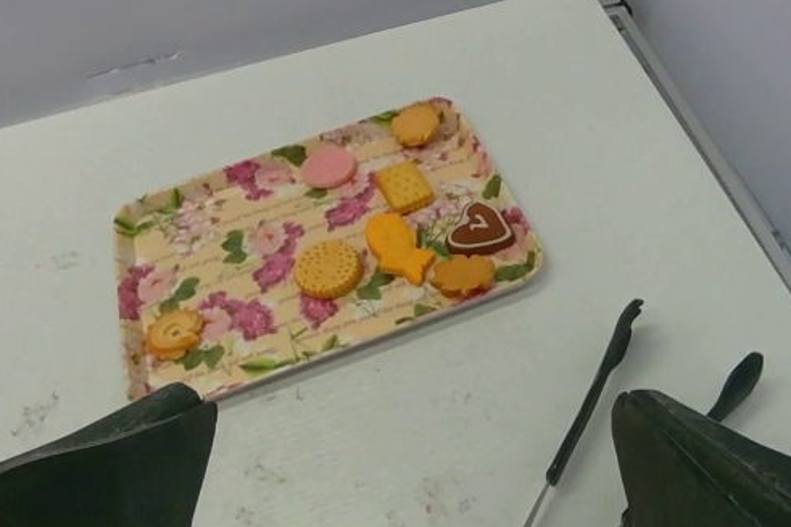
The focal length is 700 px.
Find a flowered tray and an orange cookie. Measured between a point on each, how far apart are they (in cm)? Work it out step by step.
Flowered tray: at (213, 234), depth ~ 55.4 cm
Orange cookie: at (464, 274), depth ~ 47.8 cm
Offset in the image plane ~ 19.8 cm
Depth offset = 55.4 - 47.8 = 7.6 cm
Straight-line distance = sqrt(offset in the image plane**2 + depth offset**2) = sqrt(19.8**2 + 7.6**2) = 21.2 cm
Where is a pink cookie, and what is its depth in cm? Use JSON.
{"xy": [331, 165], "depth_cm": 57.6}
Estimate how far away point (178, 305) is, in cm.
51.6
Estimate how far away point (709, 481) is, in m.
0.099
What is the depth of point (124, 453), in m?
0.105
